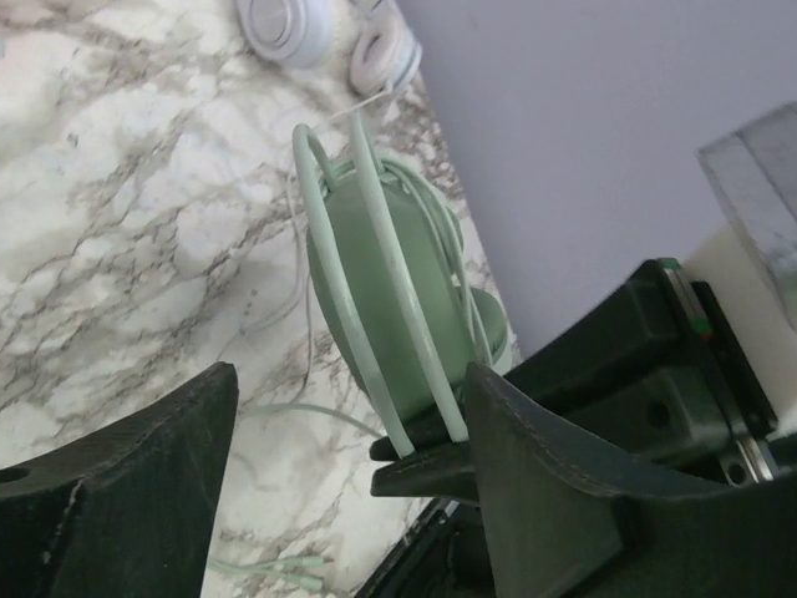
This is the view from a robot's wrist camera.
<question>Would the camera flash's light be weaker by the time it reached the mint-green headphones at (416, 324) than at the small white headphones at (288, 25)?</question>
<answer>No</answer>
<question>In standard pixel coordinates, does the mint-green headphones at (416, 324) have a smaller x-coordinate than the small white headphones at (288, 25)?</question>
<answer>No</answer>
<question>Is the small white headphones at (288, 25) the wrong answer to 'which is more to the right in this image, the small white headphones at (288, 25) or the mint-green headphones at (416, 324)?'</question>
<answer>Yes</answer>
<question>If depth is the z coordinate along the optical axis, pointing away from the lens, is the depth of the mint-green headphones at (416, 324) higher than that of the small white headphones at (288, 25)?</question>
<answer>No</answer>
